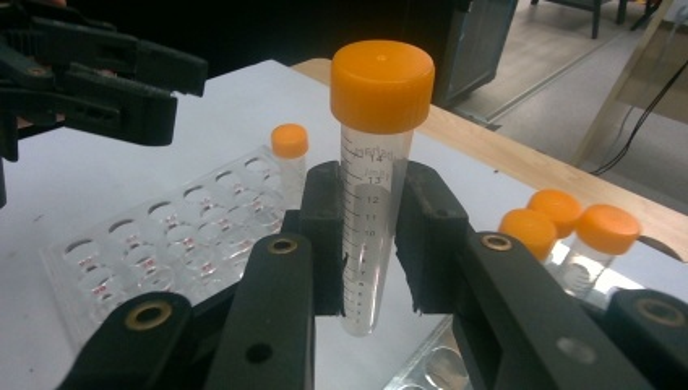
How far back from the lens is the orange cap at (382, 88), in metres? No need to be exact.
about 0.06 metres
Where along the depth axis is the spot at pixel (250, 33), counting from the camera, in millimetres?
about 1080 millimetres
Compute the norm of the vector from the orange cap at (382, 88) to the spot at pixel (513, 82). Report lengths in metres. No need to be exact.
about 2.39 metres
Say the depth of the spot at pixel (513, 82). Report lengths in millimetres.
about 2118 millimetres
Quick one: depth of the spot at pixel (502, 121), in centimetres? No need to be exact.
about 179 centimetres
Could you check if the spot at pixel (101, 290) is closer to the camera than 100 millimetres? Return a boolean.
false
